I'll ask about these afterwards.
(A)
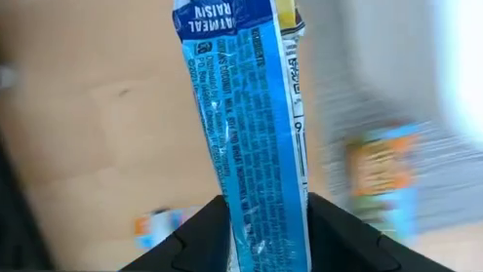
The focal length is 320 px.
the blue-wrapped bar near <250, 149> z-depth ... 9.3 cm
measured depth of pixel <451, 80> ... 19.5 cm
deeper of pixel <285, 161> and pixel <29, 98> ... Pixel <29, 98>
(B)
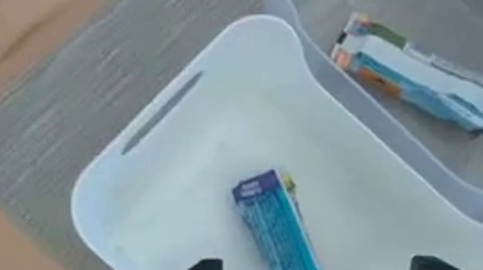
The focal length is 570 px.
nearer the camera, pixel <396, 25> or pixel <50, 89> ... Pixel <50, 89>
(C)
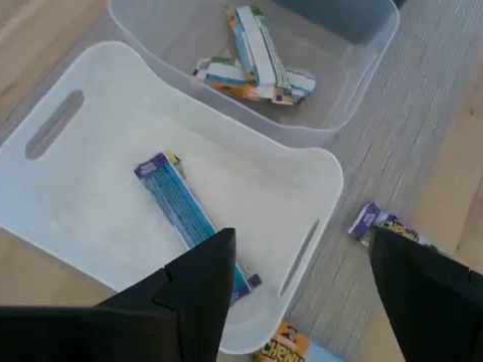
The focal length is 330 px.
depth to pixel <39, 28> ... 32.8 cm
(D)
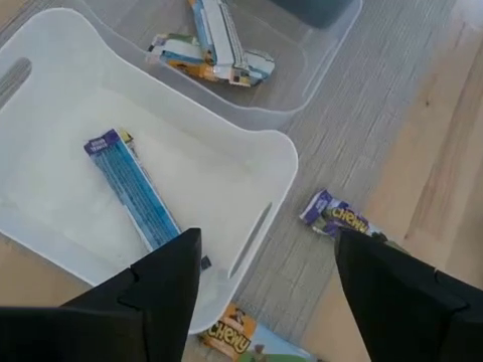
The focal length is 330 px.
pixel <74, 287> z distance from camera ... 24.5 cm
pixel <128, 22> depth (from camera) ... 30.7 cm
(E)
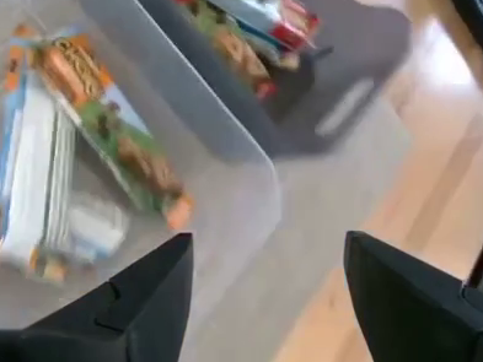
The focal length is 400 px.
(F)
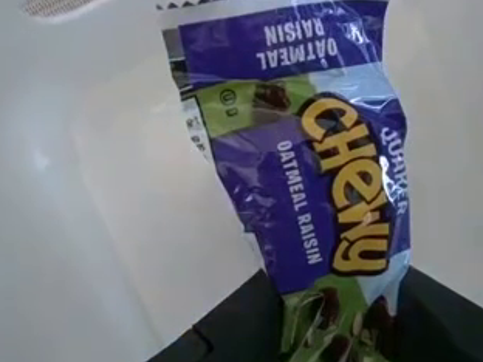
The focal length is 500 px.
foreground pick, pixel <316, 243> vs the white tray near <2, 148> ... Pixel <316, 243>
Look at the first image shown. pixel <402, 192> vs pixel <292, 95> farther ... Pixel <402, 192>
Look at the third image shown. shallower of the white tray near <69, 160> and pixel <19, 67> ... The white tray near <69, 160>
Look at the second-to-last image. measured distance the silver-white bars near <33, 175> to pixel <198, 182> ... 10.8 cm
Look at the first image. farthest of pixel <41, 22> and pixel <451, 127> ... Pixel <451, 127>
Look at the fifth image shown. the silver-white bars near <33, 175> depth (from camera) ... 18.6 cm
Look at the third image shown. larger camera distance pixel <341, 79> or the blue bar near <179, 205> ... Pixel <341, 79>
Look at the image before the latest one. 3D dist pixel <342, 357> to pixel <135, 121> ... 24.3 cm
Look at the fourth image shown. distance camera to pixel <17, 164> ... 24.8 cm
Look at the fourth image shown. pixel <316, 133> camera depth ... 32.6 cm
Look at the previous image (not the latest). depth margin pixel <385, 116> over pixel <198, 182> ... 11.9 cm
